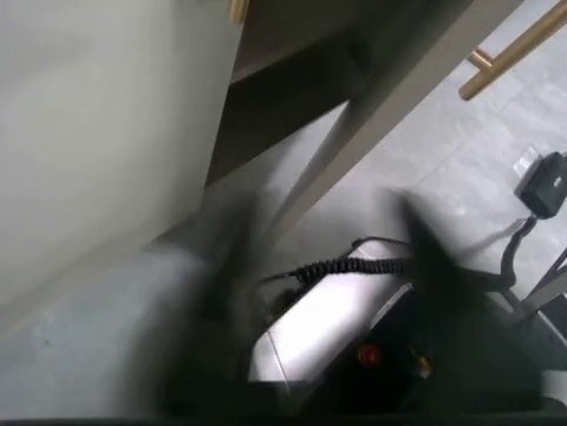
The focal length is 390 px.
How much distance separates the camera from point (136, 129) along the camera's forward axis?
290mm

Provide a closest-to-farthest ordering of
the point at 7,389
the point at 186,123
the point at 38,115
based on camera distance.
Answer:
1. the point at 38,115
2. the point at 186,123
3. the point at 7,389

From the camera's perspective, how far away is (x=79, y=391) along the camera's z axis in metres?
0.59

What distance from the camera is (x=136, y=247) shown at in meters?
0.60

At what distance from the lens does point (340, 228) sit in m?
0.81

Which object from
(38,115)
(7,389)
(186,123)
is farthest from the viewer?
(7,389)

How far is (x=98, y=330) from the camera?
622 mm

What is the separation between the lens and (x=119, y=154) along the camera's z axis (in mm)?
302

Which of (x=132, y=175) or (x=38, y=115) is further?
(x=132, y=175)

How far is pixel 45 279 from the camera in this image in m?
0.43

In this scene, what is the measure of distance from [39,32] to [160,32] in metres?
0.07

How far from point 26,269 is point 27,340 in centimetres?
29.4

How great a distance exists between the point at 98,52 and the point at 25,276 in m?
0.28

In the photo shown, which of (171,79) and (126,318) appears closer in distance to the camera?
(171,79)

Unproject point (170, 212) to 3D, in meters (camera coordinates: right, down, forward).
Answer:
(-0.164, 0.000, 0.567)

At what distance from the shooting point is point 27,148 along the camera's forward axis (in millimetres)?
220

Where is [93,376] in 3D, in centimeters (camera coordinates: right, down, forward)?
(-29.6, 25.6, 60.7)

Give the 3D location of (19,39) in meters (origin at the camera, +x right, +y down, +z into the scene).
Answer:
(-0.107, -0.070, 0.160)

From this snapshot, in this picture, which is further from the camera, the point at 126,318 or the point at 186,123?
the point at 126,318

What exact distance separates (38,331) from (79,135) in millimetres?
481

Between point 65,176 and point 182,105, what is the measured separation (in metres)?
0.10

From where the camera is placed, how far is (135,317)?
0.65 m

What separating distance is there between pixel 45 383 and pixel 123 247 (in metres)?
0.24
